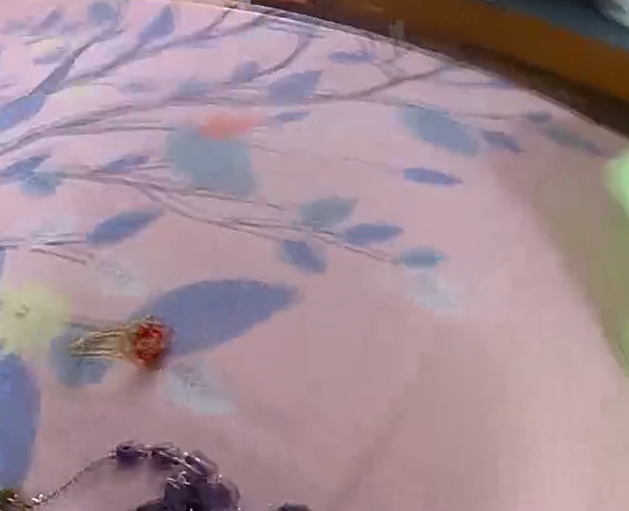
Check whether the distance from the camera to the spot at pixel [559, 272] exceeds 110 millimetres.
Yes.

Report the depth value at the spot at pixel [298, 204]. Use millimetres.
220 millimetres.

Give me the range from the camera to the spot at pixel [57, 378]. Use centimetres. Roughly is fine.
15 centimetres.

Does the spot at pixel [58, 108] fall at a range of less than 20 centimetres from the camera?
No.

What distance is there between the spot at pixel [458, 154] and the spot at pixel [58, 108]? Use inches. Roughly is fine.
8 inches.

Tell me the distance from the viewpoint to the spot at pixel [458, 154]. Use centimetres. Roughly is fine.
26 centimetres.

